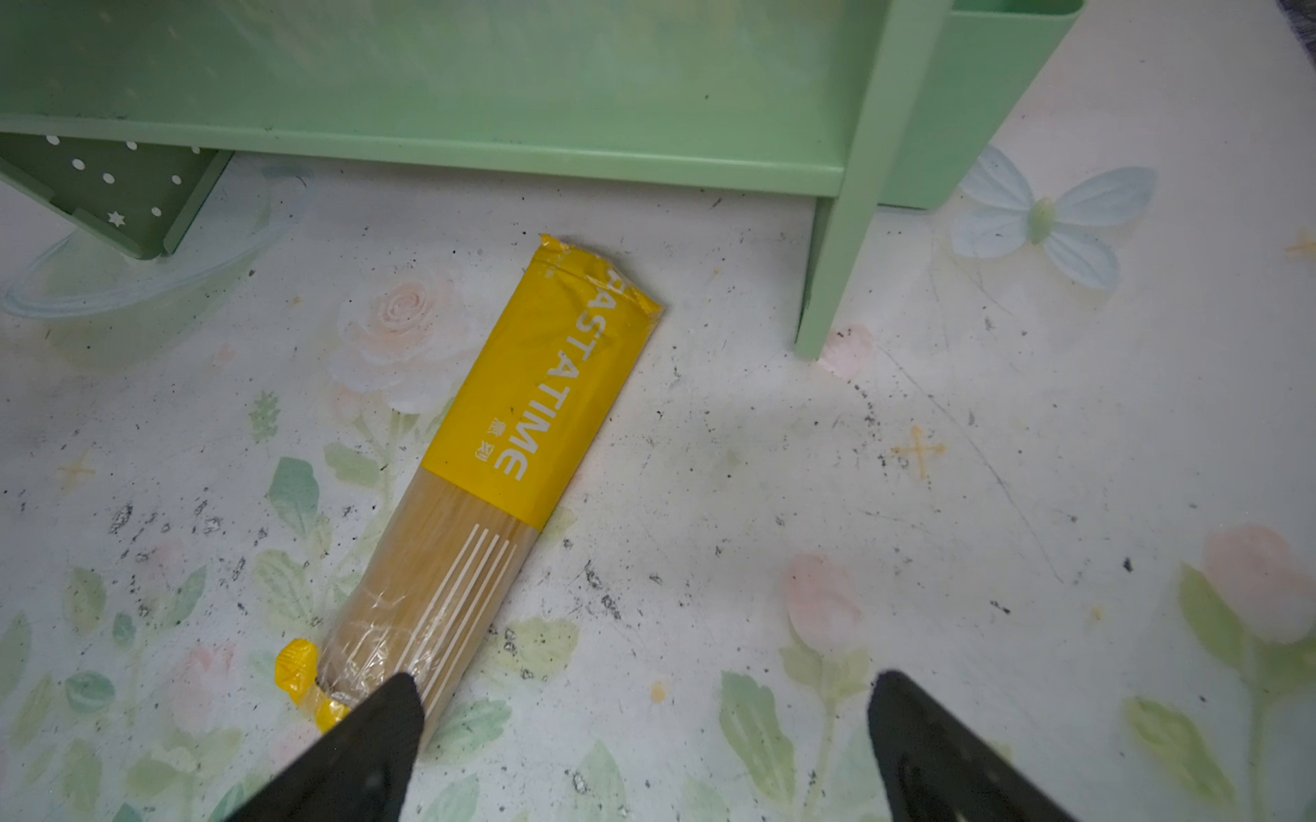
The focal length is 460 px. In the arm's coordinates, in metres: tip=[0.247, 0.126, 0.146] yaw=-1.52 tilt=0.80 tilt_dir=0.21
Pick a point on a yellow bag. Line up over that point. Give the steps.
Yellow bag: at (499, 463)
Going straight down, the gripper lands at: (687, 640)
Gap right in the picture ≈ -0.089 m
Gap up in the picture ≈ 0.079 m
Picture right, in the arm's axes = (cos(yaw), sin(yaw)) = (cos(-1.52), sin(-1.52)) = (0.051, -0.999)
Picture up, in the arm's axes = (-sin(yaw), cos(yaw)) = (0.999, 0.051)
Move = gap right × picture right + gap up × picture up = -0.089 × (0.051, -0.999) + 0.079 × (0.999, 0.051) = (0.074, 0.093) m
Target = tip + move = (0.247, 0.126) + (0.074, 0.093) = (0.321, 0.219) m
Length of the move = √(0.074² + 0.093²) = 0.119 m
Lined up before the move (within 0.02 m)? 0.119 ≥ 0.02, so no
